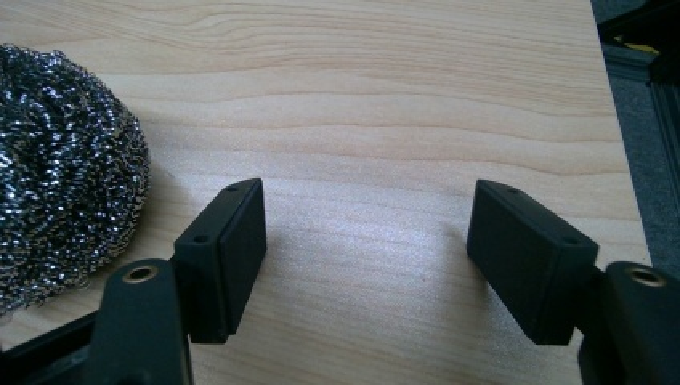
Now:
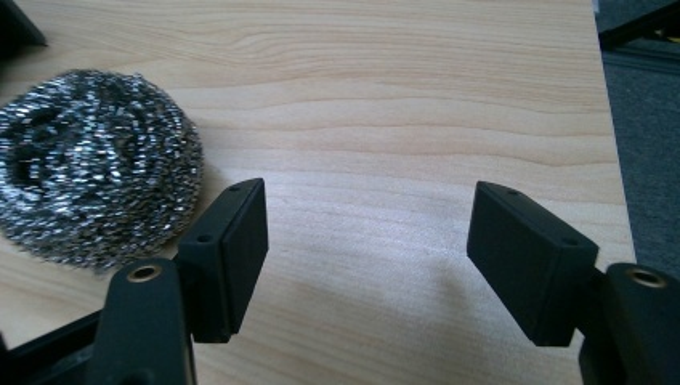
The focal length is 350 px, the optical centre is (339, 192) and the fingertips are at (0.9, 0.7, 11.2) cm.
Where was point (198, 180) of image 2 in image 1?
[140, 191]
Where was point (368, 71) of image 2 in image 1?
[350, 61]
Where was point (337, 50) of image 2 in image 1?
[315, 36]
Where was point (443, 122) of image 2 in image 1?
[437, 123]
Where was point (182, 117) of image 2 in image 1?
[117, 110]
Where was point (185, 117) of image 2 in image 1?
[122, 110]
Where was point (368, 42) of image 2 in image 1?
[350, 29]
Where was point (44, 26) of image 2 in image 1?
out of view
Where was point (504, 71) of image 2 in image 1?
[502, 67]
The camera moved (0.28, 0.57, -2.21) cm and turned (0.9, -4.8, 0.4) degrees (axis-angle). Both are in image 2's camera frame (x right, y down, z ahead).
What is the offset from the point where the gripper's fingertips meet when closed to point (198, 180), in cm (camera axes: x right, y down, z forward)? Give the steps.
In image 1: (140, 191)
Lens distortion: small
Corrected for the turn = (140, 191) rotated by (-0.9, 4.8, -0.4) degrees = (177, 198)
Shift in x = 177 - 198 = -21 px
Pixels from centre = 177 - 339 = -162 px
Depth = (focal length · move right - pixels from centre · move ahead) / shift = (350 · 0.28 - (-162) · (-2.21)) / (-21) = (98 - 358.02) / (-21) = -260.02 / (-21) = 12.4 cm
Right of the camera = (x - centre x) · depth / focal length = (198 - 339) · 12.4 / 350 = -5.0 cm
Down from the camera = (y - centre y) · depth / focal length = (180 - 192) · 12.4 / 350 = -0.4 cm
From the fingertips = (right, down, depth) - fingertips = (-5.0, -0.4, 12.4) - (0.9, 0.7, 11.2) = (-5.9, -1.1, 1.2) cm
Would the fingertips close on that exact spot? no
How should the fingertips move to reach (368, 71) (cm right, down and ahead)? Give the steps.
In image 1: (350, 61)
Lens distortion: small, but the parallax is too slight for a reliable depth
Depth ≈ 17.0 cm
Right of the camera = (x - centre x) · depth / focal length = (368 - 339) · 17.0 / 350 = 1.4 cm
Down from the camera = (y - centre y) · depth / focal length = (71 - 192) · 17.0 / 350 = -5.9 cm
From the fingertips = (right, down, depth) - fingertips = (1.4, -5.9, 17.0) - (0.9, 0.7, 11.2) = (0.5, -6.6, 5.8) cm
Would the fingertips close on that exact spot? no
